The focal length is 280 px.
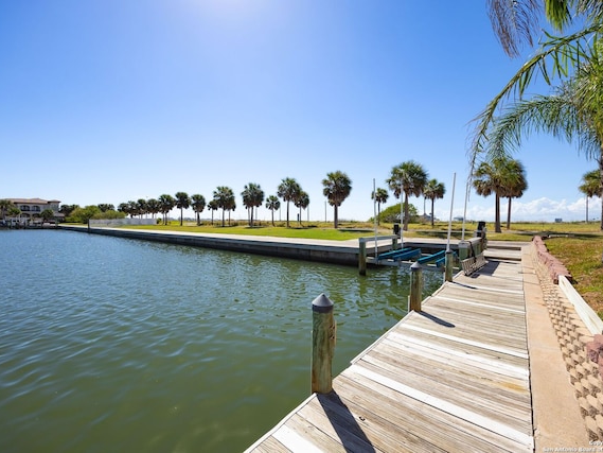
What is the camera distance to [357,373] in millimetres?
4038

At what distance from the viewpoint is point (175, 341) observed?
662cm

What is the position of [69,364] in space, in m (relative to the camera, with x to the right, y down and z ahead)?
(-4.72, 2.80, 5.58)

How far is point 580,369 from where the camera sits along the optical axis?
354 centimetres

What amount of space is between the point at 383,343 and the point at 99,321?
25.1ft

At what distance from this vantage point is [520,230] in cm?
3652

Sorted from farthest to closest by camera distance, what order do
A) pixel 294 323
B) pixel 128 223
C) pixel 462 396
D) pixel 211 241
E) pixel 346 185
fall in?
1. pixel 128 223
2. pixel 346 185
3. pixel 211 241
4. pixel 294 323
5. pixel 462 396

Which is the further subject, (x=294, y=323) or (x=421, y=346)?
(x=294, y=323)

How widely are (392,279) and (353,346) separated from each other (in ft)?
24.6

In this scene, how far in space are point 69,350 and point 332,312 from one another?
6.35 metres

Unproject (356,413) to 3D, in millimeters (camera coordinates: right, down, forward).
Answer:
(624, 2127, 3223)

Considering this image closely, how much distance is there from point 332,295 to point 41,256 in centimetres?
2323

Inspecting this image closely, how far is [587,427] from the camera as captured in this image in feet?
9.41

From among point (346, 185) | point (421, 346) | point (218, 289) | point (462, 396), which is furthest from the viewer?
point (346, 185)

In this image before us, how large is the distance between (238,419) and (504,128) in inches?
287

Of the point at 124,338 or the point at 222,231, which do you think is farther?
the point at 222,231

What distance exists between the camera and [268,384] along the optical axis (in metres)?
4.95

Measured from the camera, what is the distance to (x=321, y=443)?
9.15 ft

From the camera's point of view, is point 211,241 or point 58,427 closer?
point 58,427

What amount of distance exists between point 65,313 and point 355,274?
38.4ft

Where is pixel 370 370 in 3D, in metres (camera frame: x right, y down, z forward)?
(1.00, 2.10, 4.12)

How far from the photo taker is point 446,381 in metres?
3.88

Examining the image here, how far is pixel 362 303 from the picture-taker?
9581 millimetres
